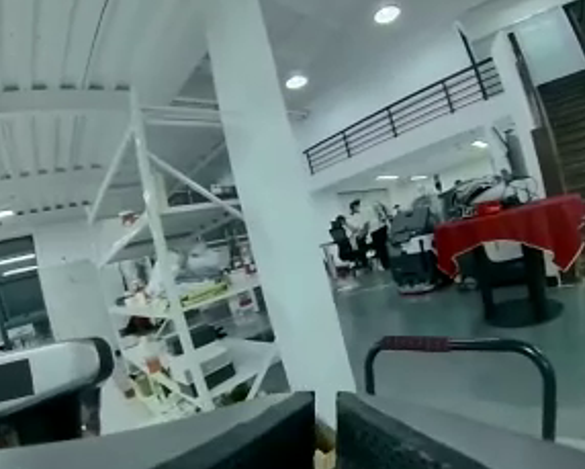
(1) Let me know whether the spot at [187, 152] is farther from the camera than 1m. Return a boolean.
Solution: True
(2) Please report the distance between the lens and the spot at [97, 216]. Reply in plain English.
Solution: Close to 2.50m.
(3) Is the distance from the camera to the spot at [348, 373] greater than the distance to the spot at [504, 408]? Return a boolean.
Solution: True
(4) Does the spot at [78, 138] or the spot at [305, 283] sit farther from the camera? Reply in plain English.
Solution: The spot at [78, 138], it's more distant.
(5) Find the real distance, not the image one, between the spot at [97, 216] and the spot at [348, 373]. Reply in plain English.
Solution: About 2.39m, straight-line.
(6) Looking at this photo, what's the depth of the spot at [536, 230]? Reply in plain English.
Solution: Its depth is about 1.36m.
